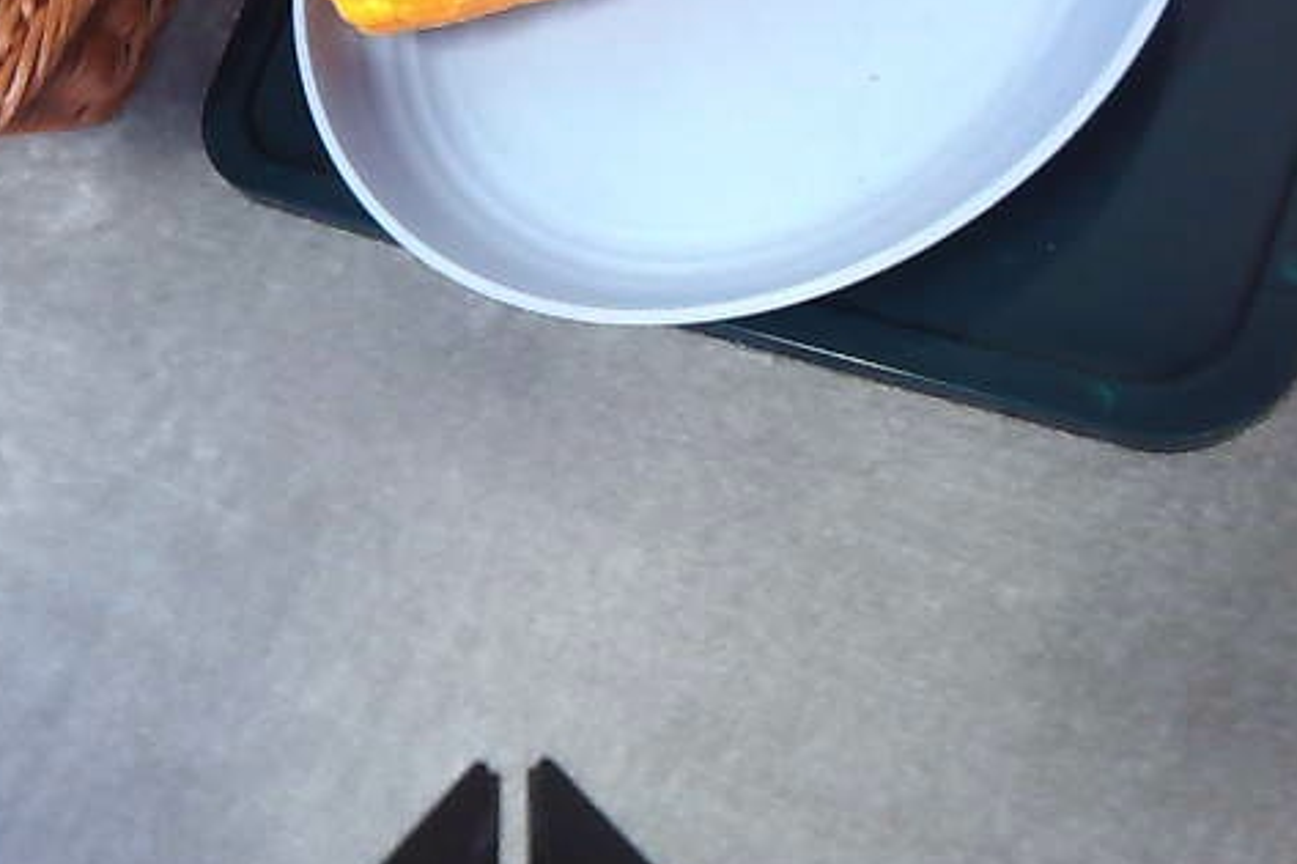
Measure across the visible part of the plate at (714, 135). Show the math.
True span ≈ 16.9 cm
Edges: (345, 176), (1164, 8)
Span in pixels = √((1164 − 345)² + (176 − 8)²) = 836 px
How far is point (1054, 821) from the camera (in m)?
0.234
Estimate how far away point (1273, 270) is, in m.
0.235
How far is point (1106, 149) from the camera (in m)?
0.253
